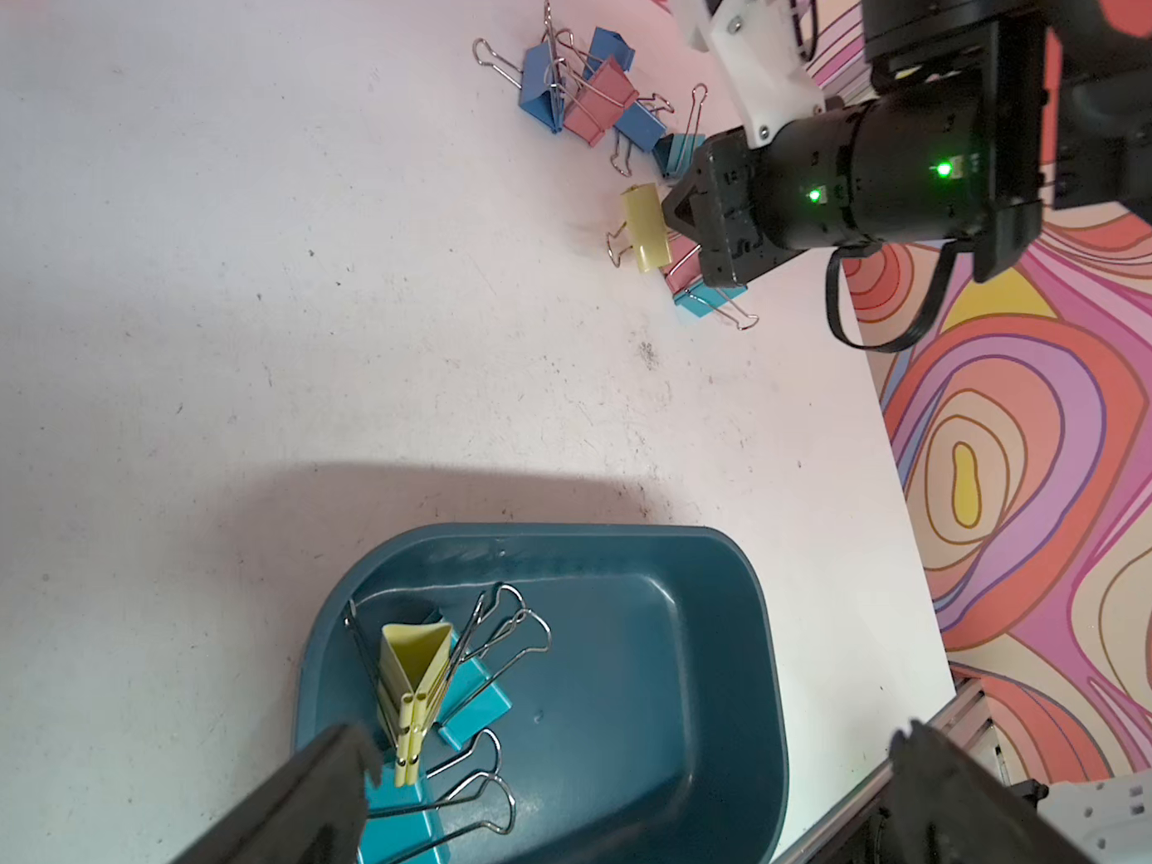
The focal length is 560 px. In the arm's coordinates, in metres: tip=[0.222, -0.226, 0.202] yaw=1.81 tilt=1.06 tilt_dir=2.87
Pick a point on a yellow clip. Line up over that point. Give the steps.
Yellow clip: at (642, 227)
Spot straight below the gripper: (322, 722)
Gap right in the image ≈ 0.134 m
Gap up in the image ≈ 0.282 m
Image right, in the arm's axes = (cos(yaw), sin(yaw)) = (cos(1.81), sin(1.81)) = (-0.237, 0.972)
Image up, in the arm's axes = (-sin(yaw), cos(yaw)) = (-0.972, -0.237)
Move = gap right × image right + gap up × image up = 0.134 × (-0.237, 0.972) + 0.282 × (-0.972, -0.237) = (-0.306, 0.063) m
Target = tip + move = (0.222, -0.226) + (-0.306, 0.063) = (-0.084, -0.163) m
Length of the move = √((-0.306)² + 0.063²) = 0.312 m
Lined up to begin with (within 0.02 m)? 0.312 ≥ 0.02, so no
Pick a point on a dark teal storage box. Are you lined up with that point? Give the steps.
Dark teal storage box: at (646, 687)
Spot straight below the gripper: (322, 722)
Gap right in the image ≈ 0.177 m
Gap up in the image ≈ 0.012 m
Image right, in the arm's axes = (cos(yaw), sin(yaw)) = (cos(1.81), sin(1.81)) = (-0.237, 0.972)
Image up, in the arm's axes = (-sin(yaw), cos(yaw)) = (-0.972, -0.237)
Move = gap right × image right + gap up × image up = 0.177 × (-0.237, 0.972) + 0.012 × (-0.972, -0.237) = (-0.054, 0.169) m
Target = tip + move = (0.222, -0.226) + (-0.054, 0.169) = (0.168, -0.057) m
Length of the move = √((-0.054)² + 0.169²) = 0.177 m
Lined up (within 0.02 m)? 0.177 ≥ 0.02, so no
